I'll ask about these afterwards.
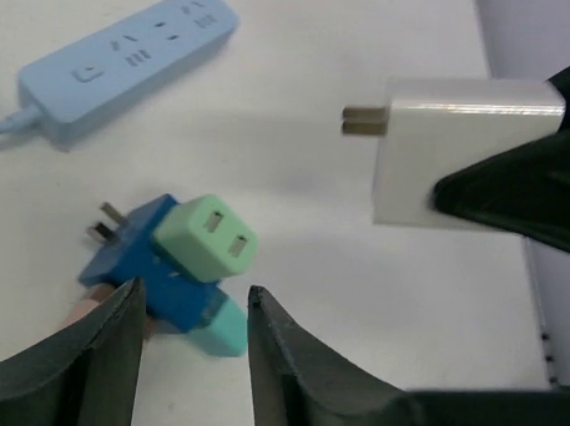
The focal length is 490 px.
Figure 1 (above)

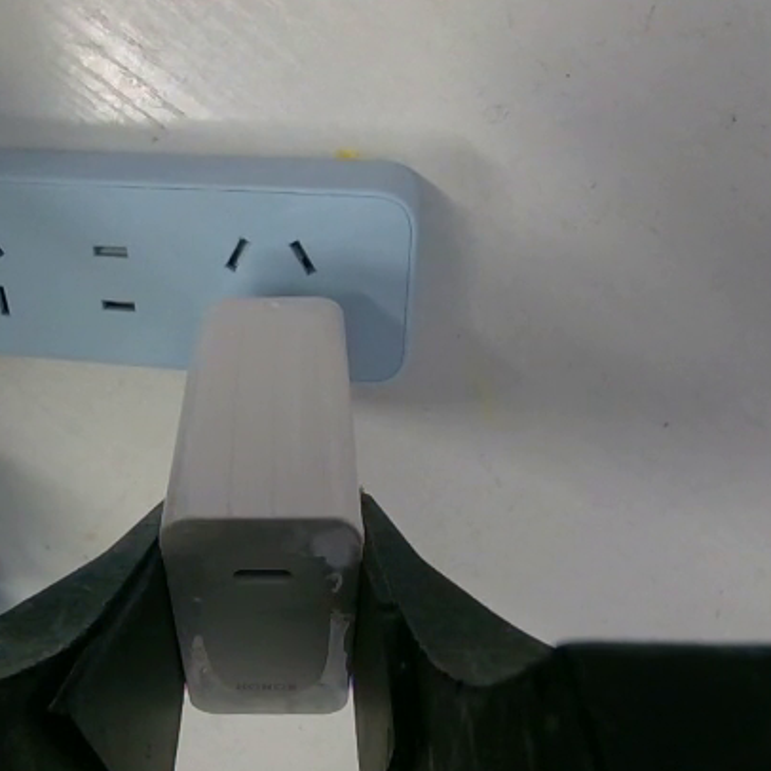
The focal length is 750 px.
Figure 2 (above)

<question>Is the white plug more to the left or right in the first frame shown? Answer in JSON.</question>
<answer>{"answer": "right"}</answer>
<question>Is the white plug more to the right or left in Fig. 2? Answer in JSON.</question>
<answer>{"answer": "left"}</answer>
